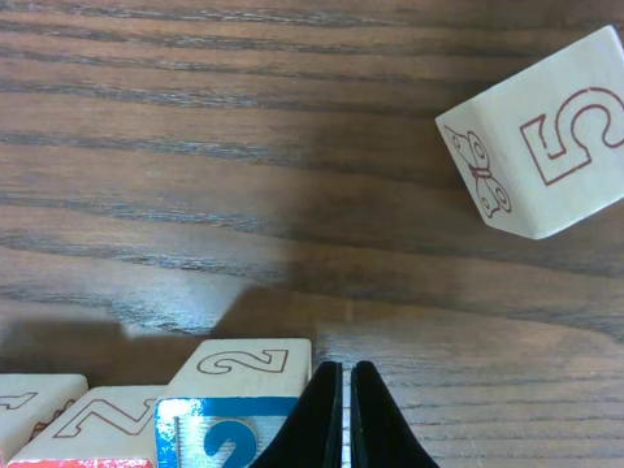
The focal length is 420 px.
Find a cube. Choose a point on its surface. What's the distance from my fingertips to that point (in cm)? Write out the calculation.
Where the fingertips would meet: at (339, 384), depth ≈ 9.5 cm
Cube: at (553, 138), depth ≈ 7.7 cm
Forward = object depth − fingertip depth = 7.7 − 9.5 = -1.8 cm
Right of the fingertips ≈ 3.9 cm
Down from the fingertips ≈ -5.1 cm
Distance = √(forward² + right² + down²) = √((-1.8)² + 3.9² + (-5.1)²) = 6.7 cm
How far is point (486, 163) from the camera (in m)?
0.086
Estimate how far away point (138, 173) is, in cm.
10.6
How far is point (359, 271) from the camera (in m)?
0.111
